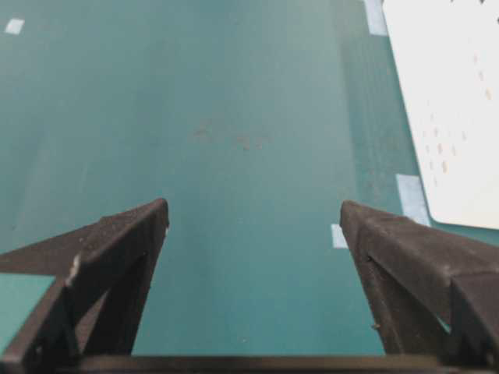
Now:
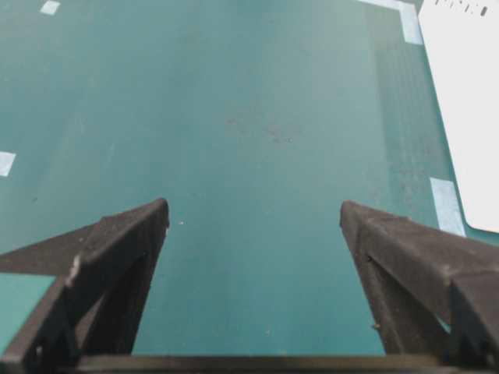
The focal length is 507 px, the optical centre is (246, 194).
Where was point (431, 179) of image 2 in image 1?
[397, 176]
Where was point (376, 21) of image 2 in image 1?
[340, 13]
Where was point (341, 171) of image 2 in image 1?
[311, 174]
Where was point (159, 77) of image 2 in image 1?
[128, 91]
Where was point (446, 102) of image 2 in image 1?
[410, 95]
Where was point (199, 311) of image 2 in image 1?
[179, 326]
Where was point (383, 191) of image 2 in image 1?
[351, 191]
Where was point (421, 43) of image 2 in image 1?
[385, 34]
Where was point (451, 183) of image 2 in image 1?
[417, 178]
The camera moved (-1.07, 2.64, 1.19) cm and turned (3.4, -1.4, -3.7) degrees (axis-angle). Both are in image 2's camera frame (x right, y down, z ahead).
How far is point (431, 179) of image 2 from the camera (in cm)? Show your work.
Match in image 1: (397, 176)
Lens distortion: small
With the camera's turn undone = (397, 176) rotated by (-3.4, 1.4, 3.7) degrees = (411, 216)
Disparity in y = 216 − 179 = 37 px
Pixels from centre = 216 − 194 = 22 px
Depth = (focal length × move down − pixels from centre × move ahead) / disparity = (507 × 2.64 − 22 × 1.19) / 37 = (1338.48 − 26.18) / 37 = 1312.3 / 37 = 35.5 cm
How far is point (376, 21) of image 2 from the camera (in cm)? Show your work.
Match in image 1: (340, 13)
Lens distortion: small
With the camera's turn undone = (340, 13) rotated by (-3.4, 1.4, 3.7) degrees = (361, 52)
Disparity in y = 52 − 21 = 31 px
Pixels from centre = 52 − 194 = -142 px
Depth = (focal length × move down − pixels from centre × move ahead) / disparity = (507 × 2.64 − (-142) × 1.19) / 31 = (1338.48 − (-168.98)) / 31 = 1507.46 / 31 = 48.6 cm
